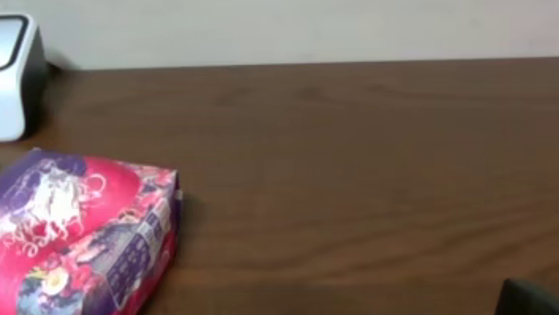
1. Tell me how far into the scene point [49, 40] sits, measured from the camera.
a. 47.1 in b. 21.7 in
b
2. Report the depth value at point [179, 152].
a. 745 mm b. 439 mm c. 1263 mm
b
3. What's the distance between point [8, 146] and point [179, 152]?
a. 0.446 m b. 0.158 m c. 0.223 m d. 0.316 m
b
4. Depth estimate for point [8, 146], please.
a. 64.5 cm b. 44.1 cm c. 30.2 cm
b
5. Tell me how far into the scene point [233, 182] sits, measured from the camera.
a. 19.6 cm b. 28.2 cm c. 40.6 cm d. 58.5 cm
c
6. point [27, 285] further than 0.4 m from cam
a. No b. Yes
a
